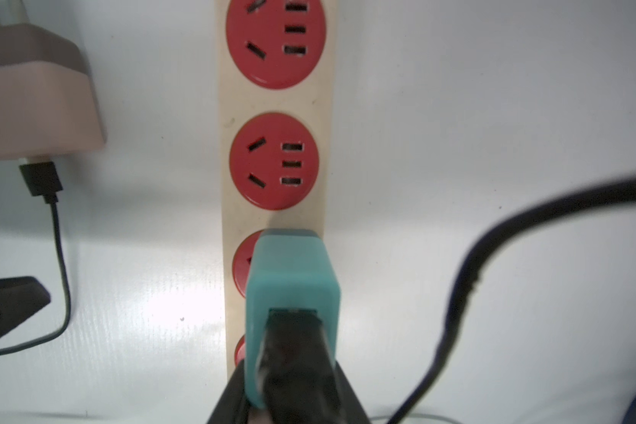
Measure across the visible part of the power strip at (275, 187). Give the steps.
Real span ≈ 4.4 cm
Opposite edges: (221, 187), (325, 187)
Span in the image = 325 − 221 = 104 px
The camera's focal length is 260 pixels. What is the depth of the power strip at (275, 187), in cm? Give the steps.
Distance = focal length × real span / span in the image = 260 × 4.4 / 104 = 11.0 cm
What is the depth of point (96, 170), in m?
0.136
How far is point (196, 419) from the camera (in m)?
0.176
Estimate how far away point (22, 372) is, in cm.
16.7
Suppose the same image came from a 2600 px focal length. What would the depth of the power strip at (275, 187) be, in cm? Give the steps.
Distance = focal length × real span / span in the image = 2600 × 4.4 / 104 = 110.0 cm
